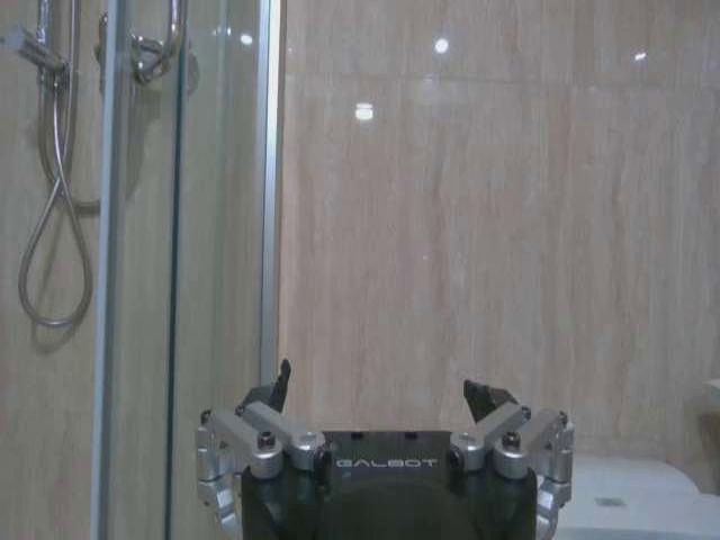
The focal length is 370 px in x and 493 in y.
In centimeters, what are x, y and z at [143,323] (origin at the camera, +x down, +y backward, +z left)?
(3.7, -37.1, 22.3)

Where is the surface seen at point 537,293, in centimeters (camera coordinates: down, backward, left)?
(3.1, -80.5, -38.7)

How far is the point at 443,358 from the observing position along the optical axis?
791 millimetres

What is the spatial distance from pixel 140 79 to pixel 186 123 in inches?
2.32

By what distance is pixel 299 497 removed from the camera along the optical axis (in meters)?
0.11

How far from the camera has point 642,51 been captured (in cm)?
84.2

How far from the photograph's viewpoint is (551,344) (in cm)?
79.6

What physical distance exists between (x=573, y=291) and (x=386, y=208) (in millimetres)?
437

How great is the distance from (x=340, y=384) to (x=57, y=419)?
0.61 m

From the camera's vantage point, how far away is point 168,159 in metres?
0.42

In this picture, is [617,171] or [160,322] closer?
[160,322]

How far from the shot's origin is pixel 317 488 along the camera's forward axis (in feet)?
0.37

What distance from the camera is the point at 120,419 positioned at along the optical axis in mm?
338

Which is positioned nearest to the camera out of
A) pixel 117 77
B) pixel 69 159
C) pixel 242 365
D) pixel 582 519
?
pixel 117 77

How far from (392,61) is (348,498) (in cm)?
85.3

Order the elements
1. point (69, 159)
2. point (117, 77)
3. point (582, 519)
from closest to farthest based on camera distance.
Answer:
point (117, 77), point (582, 519), point (69, 159)

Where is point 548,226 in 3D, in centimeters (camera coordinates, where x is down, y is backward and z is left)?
(-8.1, -81.6, -41.8)

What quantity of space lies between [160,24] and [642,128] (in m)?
0.97

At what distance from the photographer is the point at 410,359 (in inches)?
31.04

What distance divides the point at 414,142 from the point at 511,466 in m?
0.77

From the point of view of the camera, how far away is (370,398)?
0.78 metres

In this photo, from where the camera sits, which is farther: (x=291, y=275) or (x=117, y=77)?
(x=291, y=275)

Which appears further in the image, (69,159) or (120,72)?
(69,159)
